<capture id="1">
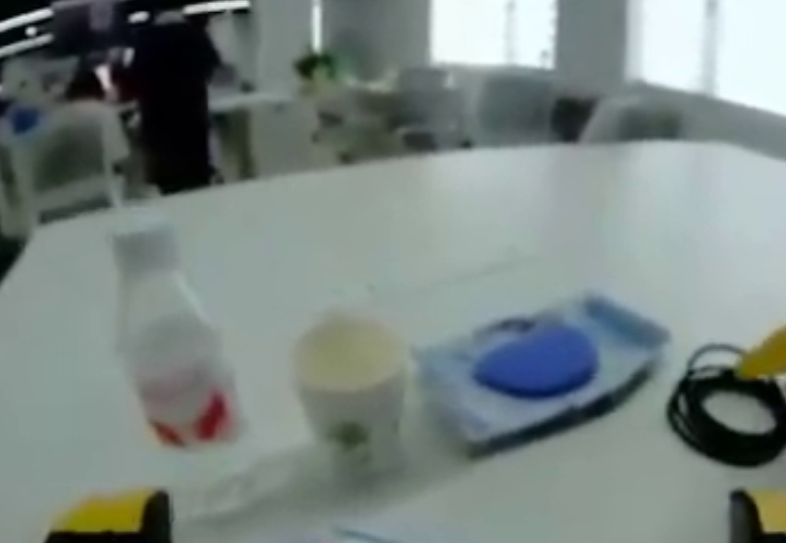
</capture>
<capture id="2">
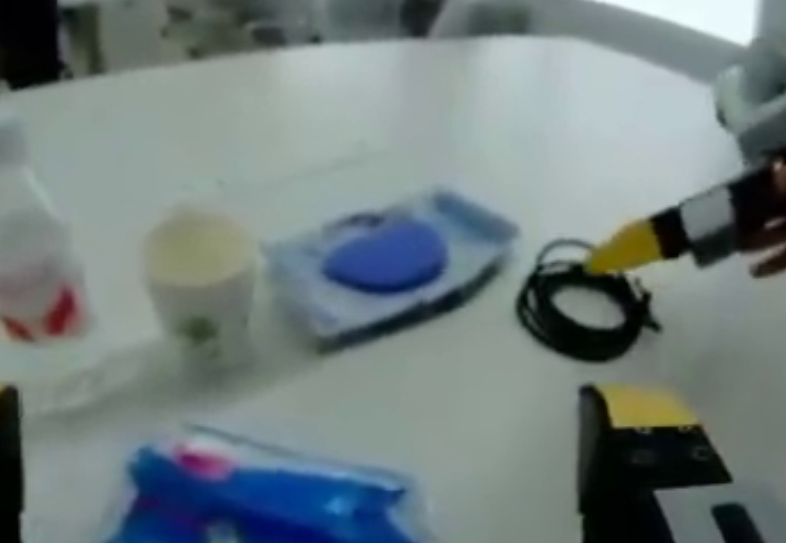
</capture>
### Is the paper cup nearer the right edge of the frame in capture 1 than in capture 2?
yes

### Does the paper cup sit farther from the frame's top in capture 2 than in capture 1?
no

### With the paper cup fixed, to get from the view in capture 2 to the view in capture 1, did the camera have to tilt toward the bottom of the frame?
no

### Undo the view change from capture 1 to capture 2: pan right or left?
left

